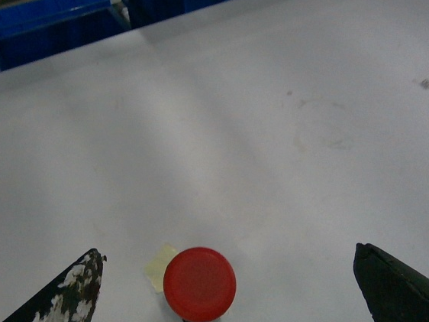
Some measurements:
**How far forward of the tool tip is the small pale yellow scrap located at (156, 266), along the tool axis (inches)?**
3.8 in

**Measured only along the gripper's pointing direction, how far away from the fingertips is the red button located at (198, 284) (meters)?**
0.036 m

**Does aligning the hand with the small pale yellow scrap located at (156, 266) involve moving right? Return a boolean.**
false

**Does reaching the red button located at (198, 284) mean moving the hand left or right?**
left

